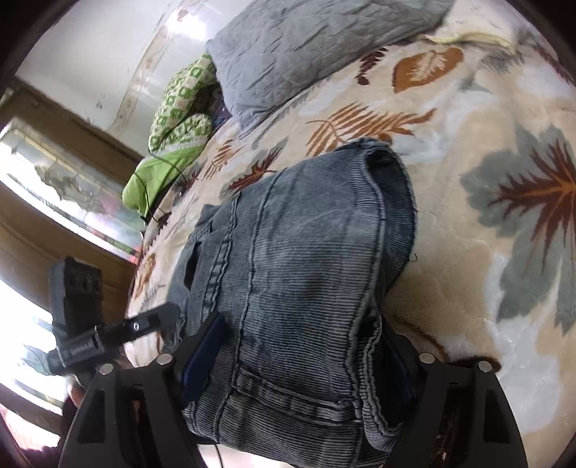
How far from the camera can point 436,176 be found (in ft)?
0.40

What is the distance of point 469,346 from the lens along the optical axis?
0.07 metres

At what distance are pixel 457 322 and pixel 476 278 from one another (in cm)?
2.5

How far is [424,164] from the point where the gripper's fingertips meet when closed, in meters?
0.14

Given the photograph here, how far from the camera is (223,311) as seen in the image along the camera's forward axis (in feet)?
0.39

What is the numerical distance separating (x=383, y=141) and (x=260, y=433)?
0.22 m

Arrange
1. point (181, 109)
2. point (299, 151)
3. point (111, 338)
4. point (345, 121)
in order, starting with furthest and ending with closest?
point (181, 109)
point (299, 151)
point (345, 121)
point (111, 338)

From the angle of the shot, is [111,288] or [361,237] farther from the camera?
[111,288]

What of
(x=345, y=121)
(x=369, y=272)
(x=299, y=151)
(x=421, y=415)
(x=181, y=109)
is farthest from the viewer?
(x=181, y=109)

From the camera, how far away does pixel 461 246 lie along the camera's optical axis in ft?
0.30

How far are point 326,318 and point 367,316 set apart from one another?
0.02m

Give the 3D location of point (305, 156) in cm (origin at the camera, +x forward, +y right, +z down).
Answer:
(24.7, 1.5, -11.7)

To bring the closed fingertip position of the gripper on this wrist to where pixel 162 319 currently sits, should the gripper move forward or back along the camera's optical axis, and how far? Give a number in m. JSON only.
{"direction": "forward", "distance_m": 0.021}

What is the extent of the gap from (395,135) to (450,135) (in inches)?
2.20

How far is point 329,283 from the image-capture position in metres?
0.09

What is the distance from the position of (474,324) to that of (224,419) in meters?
0.13

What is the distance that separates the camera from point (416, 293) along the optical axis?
0.333ft

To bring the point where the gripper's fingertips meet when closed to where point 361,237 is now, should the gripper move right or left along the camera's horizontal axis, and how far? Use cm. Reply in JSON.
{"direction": "right", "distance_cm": 2.8}

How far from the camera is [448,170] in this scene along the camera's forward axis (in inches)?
4.41

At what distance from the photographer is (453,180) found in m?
0.10

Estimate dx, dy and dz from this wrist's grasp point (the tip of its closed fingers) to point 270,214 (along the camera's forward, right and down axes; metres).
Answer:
(0.000, -0.014, -0.060)

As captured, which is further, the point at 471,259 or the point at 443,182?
the point at 443,182

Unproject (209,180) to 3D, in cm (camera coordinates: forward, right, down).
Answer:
(45.5, -18.6, -16.4)

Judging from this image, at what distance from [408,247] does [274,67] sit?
0.43 m

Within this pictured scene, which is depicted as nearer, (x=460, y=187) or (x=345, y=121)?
(x=460, y=187)

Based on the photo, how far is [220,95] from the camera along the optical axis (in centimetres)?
61.2

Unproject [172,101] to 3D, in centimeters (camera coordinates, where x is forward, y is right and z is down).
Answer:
(49.5, -37.7, -47.6)
